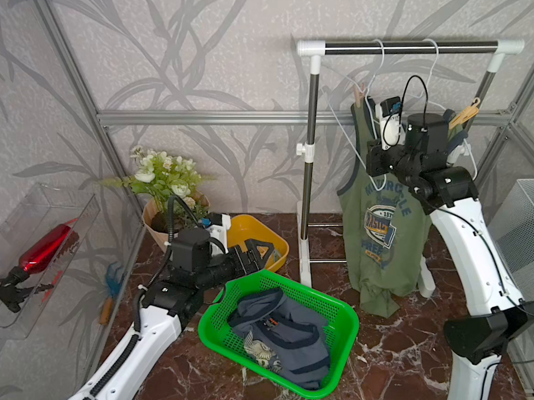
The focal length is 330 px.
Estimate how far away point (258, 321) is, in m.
0.873
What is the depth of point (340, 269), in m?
1.078
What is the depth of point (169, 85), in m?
0.910
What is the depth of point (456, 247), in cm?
53.6
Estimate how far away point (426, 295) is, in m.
1.008
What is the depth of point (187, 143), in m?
1.048
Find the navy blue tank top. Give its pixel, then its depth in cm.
(289, 338), 81.4 cm
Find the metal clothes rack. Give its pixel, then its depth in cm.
(496, 48), 64.3 cm
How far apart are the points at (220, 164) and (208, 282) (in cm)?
59.2
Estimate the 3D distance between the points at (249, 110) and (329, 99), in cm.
23.2
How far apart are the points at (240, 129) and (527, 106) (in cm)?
81.3
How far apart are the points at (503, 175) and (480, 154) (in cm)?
9.8
